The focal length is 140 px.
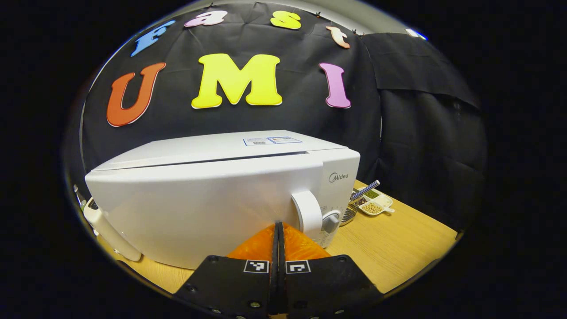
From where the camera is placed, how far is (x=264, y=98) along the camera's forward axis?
1.624 feet

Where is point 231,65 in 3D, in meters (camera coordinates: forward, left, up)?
(0.401, 0.201, 0.424)

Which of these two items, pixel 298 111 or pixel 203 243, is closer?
pixel 203 243

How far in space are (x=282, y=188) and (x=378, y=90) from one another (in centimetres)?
100.5

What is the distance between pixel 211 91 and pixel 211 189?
47.6cm

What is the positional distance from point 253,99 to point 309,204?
1.614 feet

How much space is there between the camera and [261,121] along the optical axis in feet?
1.684

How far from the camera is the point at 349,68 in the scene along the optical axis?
1.862 ft

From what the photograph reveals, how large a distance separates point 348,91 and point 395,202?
637 mm

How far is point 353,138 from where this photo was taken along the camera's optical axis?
26.51 inches

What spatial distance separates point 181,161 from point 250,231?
0.357 feet

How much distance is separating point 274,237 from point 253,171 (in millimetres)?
68

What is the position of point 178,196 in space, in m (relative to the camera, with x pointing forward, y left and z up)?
(0.095, 0.091, -0.034)

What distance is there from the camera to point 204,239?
0.117 meters

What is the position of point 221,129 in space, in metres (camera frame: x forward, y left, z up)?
(0.459, 0.220, 0.131)

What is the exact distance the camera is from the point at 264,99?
495 millimetres

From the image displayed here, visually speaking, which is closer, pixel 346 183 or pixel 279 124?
pixel 346 183

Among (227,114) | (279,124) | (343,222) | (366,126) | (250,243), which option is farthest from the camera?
(366,126)

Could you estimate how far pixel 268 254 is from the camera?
0.270 ft

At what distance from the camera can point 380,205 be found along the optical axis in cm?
36.4

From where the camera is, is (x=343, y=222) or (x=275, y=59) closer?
(x=343, y=222)

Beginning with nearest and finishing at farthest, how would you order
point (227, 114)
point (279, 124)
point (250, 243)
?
point (250, 243) < point (227, 114) < point (279, 124)

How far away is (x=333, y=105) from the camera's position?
0.587 meters
